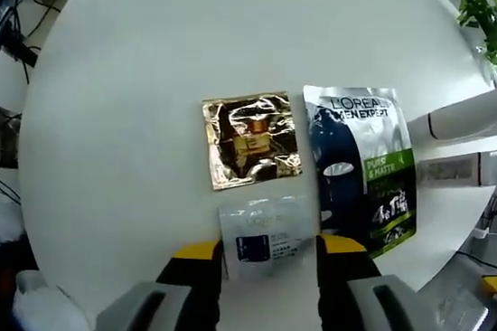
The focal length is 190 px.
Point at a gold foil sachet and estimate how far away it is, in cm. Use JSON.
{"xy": [251, 127], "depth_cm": 13.4}
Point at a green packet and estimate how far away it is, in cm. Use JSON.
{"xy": [360, 139], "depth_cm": 14.1}
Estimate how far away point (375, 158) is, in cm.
14.1
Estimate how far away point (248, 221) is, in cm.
12.7
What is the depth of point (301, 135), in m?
0.139
